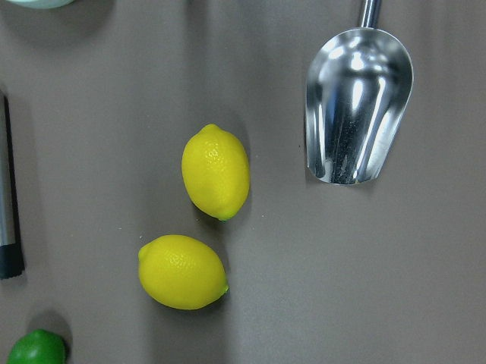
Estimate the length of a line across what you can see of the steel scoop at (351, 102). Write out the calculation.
True span ≈ 14.9 cm
Opposite edges: (323, 181), (378, 30)
Span in pixels = √((378 - 323)² + (181 - 30)²) = 161 px
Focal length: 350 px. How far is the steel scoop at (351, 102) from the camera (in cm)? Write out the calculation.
Distance = focal length · true span / span in pixels = 350 · 14.9 / 161 = 32.4 cm
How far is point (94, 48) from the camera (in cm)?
38.5
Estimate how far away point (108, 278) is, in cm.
38.7
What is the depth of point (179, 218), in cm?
38.0
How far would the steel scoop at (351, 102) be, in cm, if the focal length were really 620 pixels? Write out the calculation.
Distance = focal length · true span / span in pixels = 620 · 14.9 / 161 = 57.4 cm
